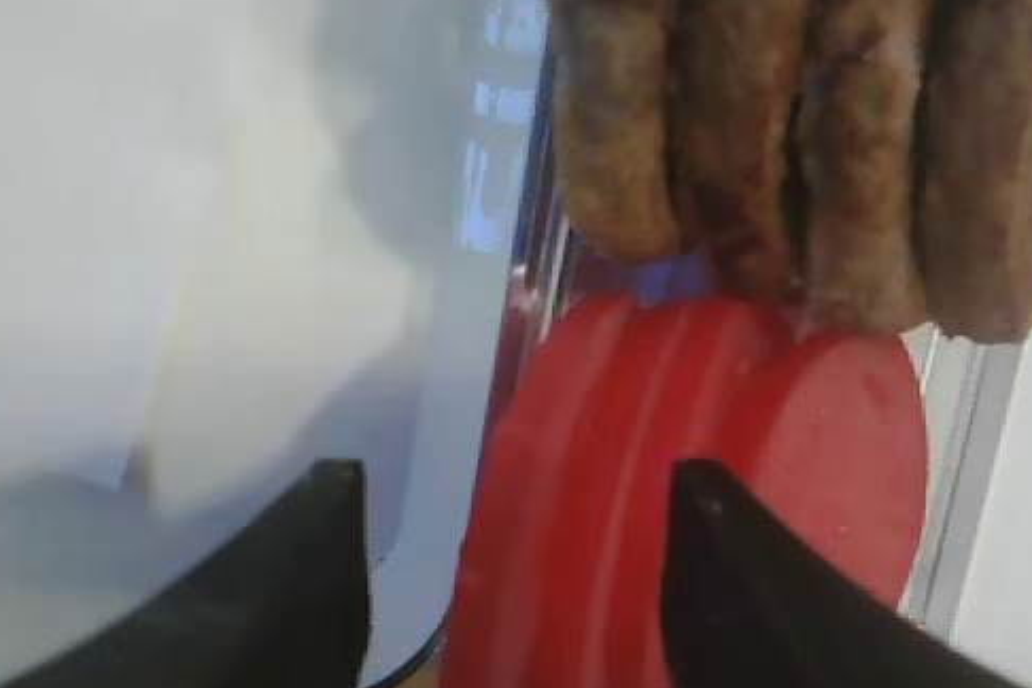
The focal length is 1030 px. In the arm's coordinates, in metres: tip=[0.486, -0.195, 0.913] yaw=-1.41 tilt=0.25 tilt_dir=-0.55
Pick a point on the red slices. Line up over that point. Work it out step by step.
Red slices: at (633, 432)
Where the gripper would land: (498, 485)
Error right in the picture ≈ 0.023 m
Error up in the picture ≈ 0.002 m
Picture right, in the arm's axes = (cos(yaw), sin(yaw)) = (cos(-1.41), sin(-1.41)) = (0.160, -0.987)
Picture up, in the arm's axes = (-sin(yaw), cos(yaw)) = (0.987, 0.160)
Move = error right * picture right + error up * picture up = 0.023 * (0.160, -0.987) + 0.002 * (0.987, 0.160) = (0.006, -0.022) m
Target = tip + move = (0.486, -0.195) + (0.006, -0.022) = (0.492, -0.217) m
Distance to move = sqrt(0.006^2 + (-0.022)^2) = 0.023 m
Already lined up (within 0.02 m)? 0.023 >= 0.02, so no
